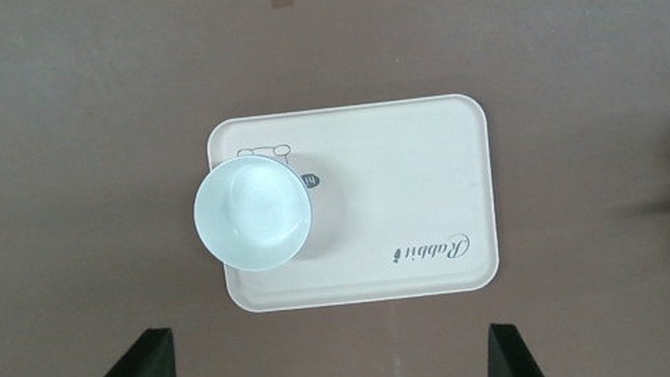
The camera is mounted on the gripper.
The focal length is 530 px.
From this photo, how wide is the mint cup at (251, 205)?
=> ~12.0 cm.
